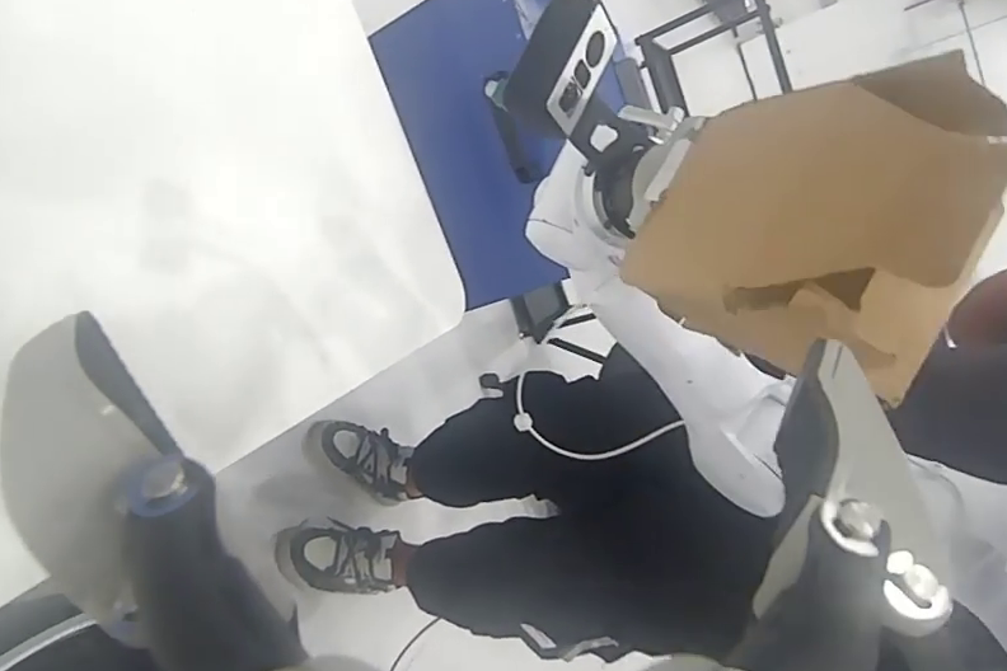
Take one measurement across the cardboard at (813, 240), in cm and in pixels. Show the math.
Real span ≈ 9.3 cm
Edge pixels: (749, 351), (918, 61)
Span in pixels = √((918 − 749)² + (351 − 61)²) = 336 px
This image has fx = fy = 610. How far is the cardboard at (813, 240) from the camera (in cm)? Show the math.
Depth = focal length × real span ÷ span in pixels = 610 × 9.3 ÷ 336 = 16.9 cm
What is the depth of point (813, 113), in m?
0.18
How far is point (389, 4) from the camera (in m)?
2.10
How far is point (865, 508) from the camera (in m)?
0.09
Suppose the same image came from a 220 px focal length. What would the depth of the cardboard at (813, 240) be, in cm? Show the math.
Depth = focal length × real span ÷ span in pixels = 220 × 9.3 ÷ 336 = 6.1 cm
